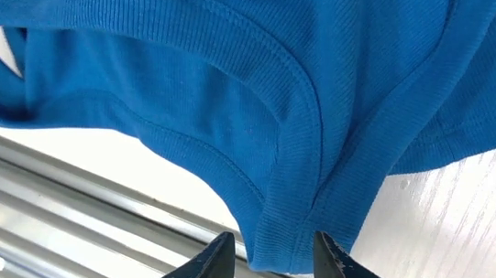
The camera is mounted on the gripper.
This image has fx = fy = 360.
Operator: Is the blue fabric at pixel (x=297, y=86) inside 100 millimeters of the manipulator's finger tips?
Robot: yes
